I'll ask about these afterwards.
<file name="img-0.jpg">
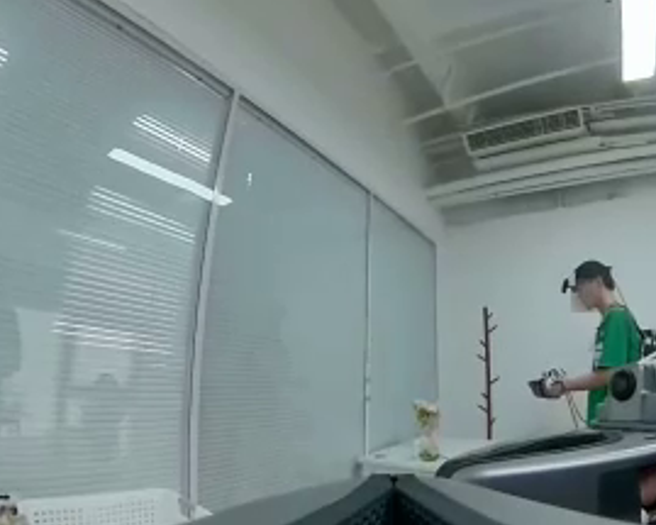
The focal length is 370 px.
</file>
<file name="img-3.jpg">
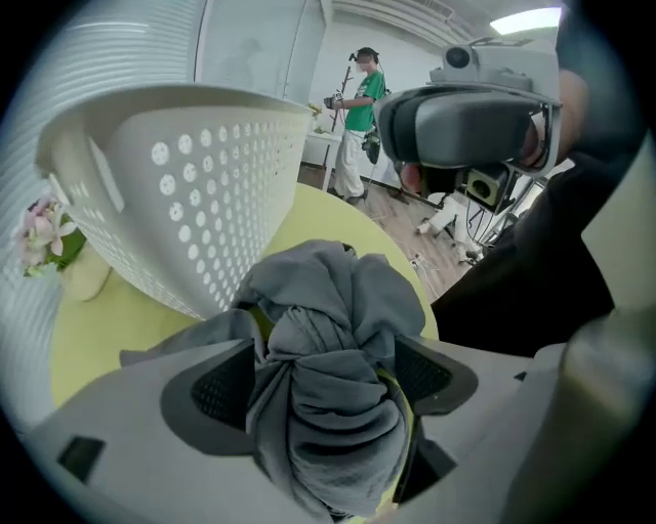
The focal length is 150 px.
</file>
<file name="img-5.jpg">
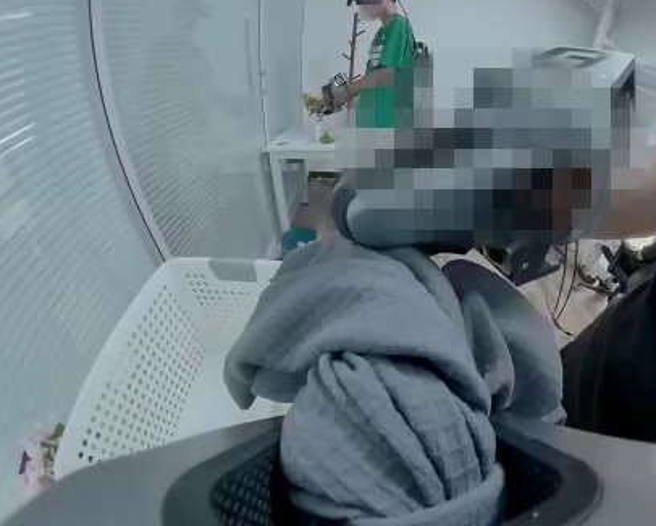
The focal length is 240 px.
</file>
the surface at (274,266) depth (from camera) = 0.37 m.
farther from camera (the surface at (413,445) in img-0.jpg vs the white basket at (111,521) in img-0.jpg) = The surface at (413,445) in img-0.jpg.
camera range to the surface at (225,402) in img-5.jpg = 0.40 m.
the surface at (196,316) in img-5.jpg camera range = 0.45 m.
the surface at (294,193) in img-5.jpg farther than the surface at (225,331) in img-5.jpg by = 1.75 m.
